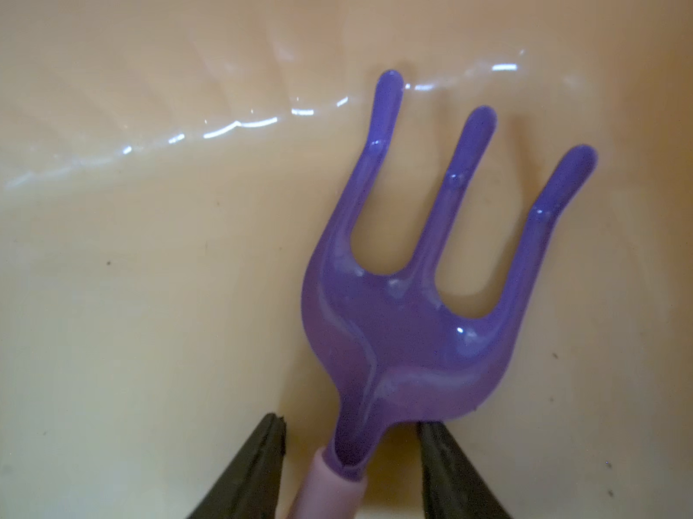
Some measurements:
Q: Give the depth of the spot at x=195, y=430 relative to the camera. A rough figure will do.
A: 10cm or so.
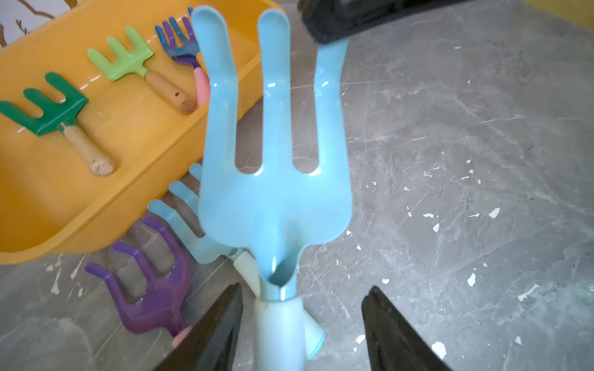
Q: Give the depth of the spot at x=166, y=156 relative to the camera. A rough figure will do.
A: 20cm or so.
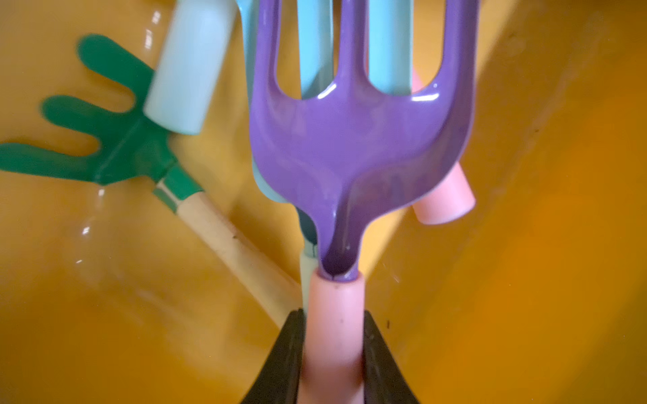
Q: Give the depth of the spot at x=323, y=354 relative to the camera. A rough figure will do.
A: 7cm or so.
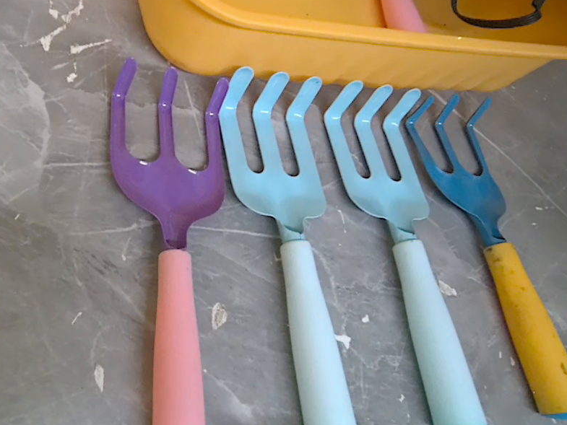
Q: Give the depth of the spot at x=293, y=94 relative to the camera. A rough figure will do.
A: 36cm or so.
